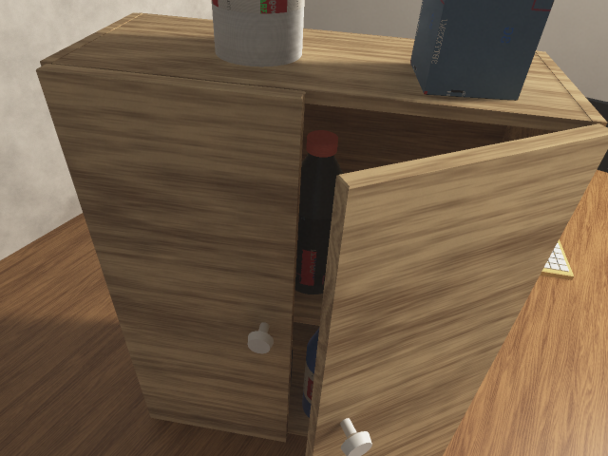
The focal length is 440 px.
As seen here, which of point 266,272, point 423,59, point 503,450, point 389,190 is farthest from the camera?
point 503,450

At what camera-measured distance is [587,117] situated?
0.312 metres

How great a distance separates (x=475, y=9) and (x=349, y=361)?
26.2 cm

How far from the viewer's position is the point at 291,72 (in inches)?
13.89

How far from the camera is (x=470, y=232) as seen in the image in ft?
0.975

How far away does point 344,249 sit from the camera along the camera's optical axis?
25.5 cm

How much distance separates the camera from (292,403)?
0.677 metres

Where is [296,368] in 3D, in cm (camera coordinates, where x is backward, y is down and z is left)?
(-72.5, 23.0, 1.2)

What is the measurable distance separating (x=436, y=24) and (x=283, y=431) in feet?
1.780

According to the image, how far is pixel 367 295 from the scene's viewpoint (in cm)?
29.3

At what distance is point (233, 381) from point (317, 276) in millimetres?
186

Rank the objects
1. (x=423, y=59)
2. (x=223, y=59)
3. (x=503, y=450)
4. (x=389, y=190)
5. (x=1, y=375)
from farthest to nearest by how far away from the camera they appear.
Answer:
(x=1, y=375)
(x=503, y=450)
(x=223, y=59)
(x=423, y=59)
(x=389, y=190)

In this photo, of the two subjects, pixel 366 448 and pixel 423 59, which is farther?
pixel 366 448

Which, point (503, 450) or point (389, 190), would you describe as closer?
point (389, 190)

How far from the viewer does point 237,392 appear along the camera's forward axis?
57.4 centimetres

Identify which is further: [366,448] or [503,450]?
[503,450]

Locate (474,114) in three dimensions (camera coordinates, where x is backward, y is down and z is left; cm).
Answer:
(-31.7, -8.2, -12.2)

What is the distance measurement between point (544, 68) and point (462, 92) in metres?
0.122

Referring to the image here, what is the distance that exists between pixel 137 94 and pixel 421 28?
227mm

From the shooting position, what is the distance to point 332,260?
269mm

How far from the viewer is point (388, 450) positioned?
19.42 inches

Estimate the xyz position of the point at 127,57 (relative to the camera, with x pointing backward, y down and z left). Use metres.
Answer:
(-0.362, -0.140, 0.144)

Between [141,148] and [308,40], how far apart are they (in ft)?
0.621
